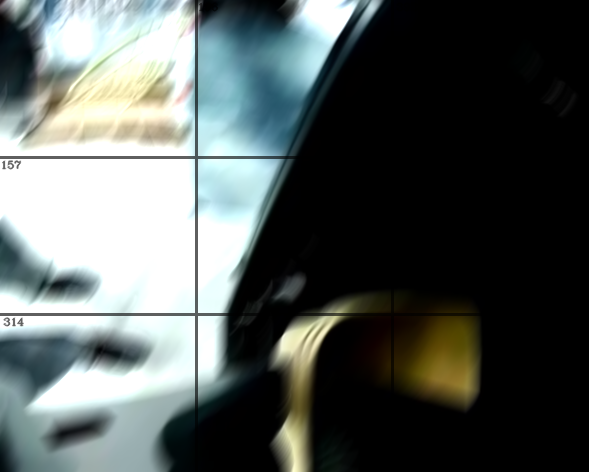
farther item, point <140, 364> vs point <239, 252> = point <239, 252>
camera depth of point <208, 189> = 82.9 cm
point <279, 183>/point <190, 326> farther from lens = point <190, 326>
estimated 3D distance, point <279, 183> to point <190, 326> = 77.0 cm
